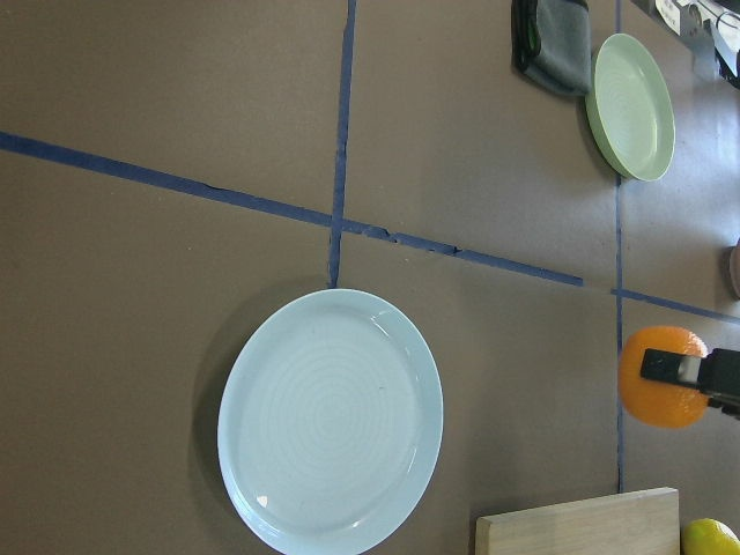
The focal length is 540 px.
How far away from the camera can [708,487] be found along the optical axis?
2.388 feet

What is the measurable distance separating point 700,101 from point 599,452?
1.942 ft

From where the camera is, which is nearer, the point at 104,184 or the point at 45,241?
the point at 45,241

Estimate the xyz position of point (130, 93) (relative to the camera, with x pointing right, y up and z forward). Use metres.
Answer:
(-0.152, 0.119, 0.339)

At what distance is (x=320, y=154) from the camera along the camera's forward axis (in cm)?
41.8

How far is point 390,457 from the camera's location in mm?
425

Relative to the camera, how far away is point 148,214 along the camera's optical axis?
0.34 meters

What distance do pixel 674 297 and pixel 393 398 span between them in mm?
494

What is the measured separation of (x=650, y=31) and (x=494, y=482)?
26.21 inches

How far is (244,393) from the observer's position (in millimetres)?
360

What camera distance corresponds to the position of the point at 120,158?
33.2cm

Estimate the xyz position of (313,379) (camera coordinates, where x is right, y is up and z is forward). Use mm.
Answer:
(-41, -73, 394)

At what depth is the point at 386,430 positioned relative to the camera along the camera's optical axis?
1.400ft

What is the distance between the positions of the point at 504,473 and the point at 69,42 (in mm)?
481

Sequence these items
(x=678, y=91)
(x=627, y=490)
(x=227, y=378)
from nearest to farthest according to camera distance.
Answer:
(x=227, y=378) < (x=627, y=490) < (x=678, y=91)

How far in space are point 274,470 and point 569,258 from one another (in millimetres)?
395

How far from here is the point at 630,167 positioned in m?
0.68

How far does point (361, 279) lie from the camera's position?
0.43 metres

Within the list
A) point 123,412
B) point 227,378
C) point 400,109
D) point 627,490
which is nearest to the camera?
point 123,412

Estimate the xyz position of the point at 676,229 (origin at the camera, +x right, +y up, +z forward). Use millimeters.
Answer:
(427, 71, 749)

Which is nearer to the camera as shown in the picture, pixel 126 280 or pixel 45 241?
pixel 45 241

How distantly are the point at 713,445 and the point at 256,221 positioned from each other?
72.8 centimetres

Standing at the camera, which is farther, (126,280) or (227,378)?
(227,378)
